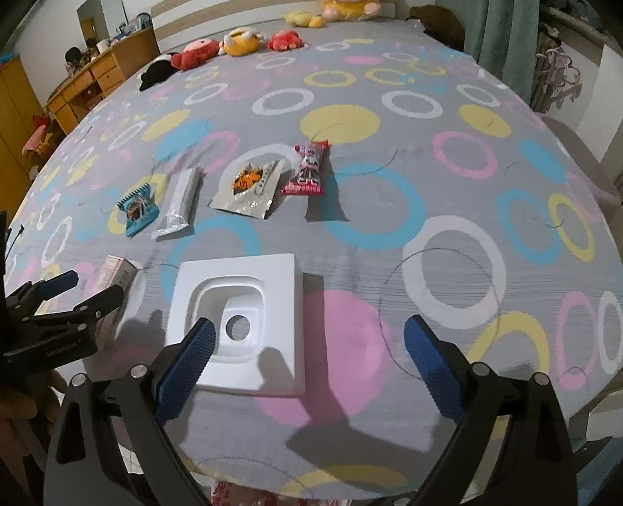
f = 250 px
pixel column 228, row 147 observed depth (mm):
306
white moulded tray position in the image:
column 240, row 320
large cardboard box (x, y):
can't see any large cardboard box
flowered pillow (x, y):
not in this picture
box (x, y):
column 118, row 269
